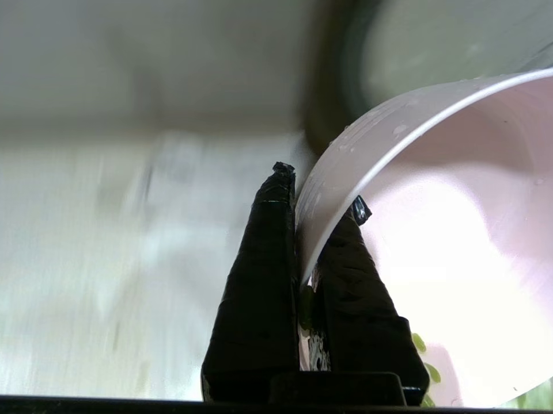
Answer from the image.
For this image, determine the depth of the point at [30, 130]. [centimetres] Answer in a sentence. Answer: Relative to the camera, the point at [30, 130] sits at a depth of 43 cm.
Let me know the depth of the point at [503, 237]. [centimetres] Answer in a sentence. Answer: The distance between the lens and the point at [503, 237] is 17 cm.
How far does the camera sit from the point at [18, 370]? [centimetres] Answer in a sentence. Answer: The picture puts the point at [18, 370] at a depth of 32 cm.
The point at [408, 246] or the point at [126, 198], which one's closer? Answer in a sentence. Answer: Looking at the point at [126, 198] and the point at [408, 246], the camera sits closer to the point at [408, 246].
In this image, is the point at [229, 167] over 21 cm away from the camera? Answer: yes
What's the camera depth reading for the point at [25, 183]? [centimetres] Answer in a sentence. Answer: From the lens, the point at [25, 183] is about 41 cm away.
